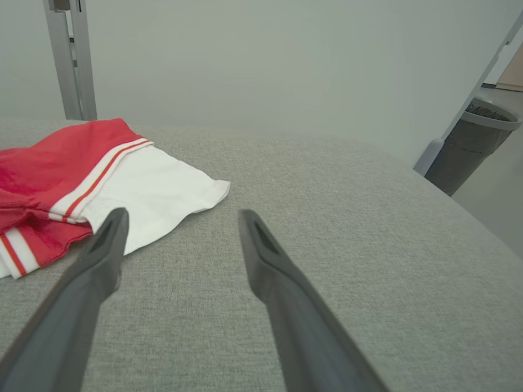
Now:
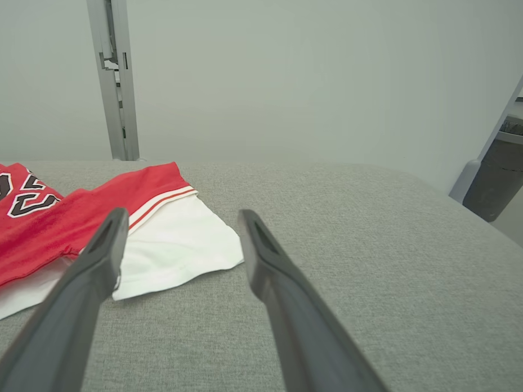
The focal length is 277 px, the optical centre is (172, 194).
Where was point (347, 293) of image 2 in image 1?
[311, 281]
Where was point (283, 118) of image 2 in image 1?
[255, 84]
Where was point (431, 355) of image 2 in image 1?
[402, 355]
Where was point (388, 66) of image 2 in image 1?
[367, 33]
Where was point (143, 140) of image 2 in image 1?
[101, 100]
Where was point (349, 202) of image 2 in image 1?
[318, 175]
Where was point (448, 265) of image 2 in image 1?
[420, 247]
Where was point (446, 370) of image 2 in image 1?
[418, 374]
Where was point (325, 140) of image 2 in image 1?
[296, 111]
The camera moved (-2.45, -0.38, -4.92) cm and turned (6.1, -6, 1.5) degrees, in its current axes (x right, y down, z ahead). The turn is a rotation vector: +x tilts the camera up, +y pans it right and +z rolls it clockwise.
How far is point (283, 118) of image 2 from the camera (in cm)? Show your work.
Match in image 1: (255, 84)
Lens distortion: small
Corrected for the turn = (255, 84) rotated by (-6.1, 6, -1.5) degrees = (281, 111)
Shift in y = 111 - 118 = -7 px, too small to triangulate
Depth by eye ≈ 69.1 cm
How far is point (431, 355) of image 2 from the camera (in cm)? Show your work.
Match in image 1: (402, 355)
Lens distortion: too large to triangulate
Depth by eye ≈ 18.1 cm
